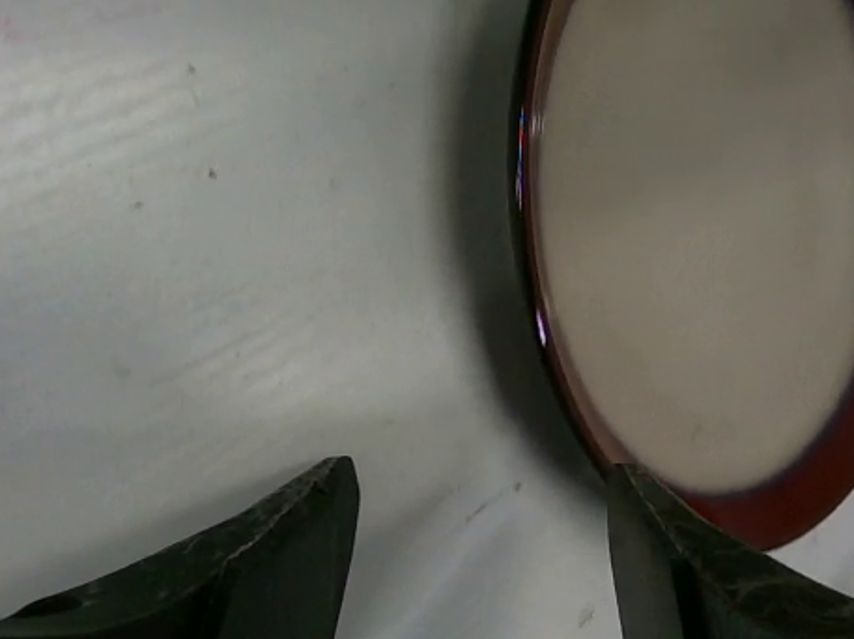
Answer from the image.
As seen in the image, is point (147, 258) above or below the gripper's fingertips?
Above.
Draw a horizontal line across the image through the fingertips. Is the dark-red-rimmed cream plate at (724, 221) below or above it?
Above.
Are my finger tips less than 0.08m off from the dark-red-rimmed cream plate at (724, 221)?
Nope.
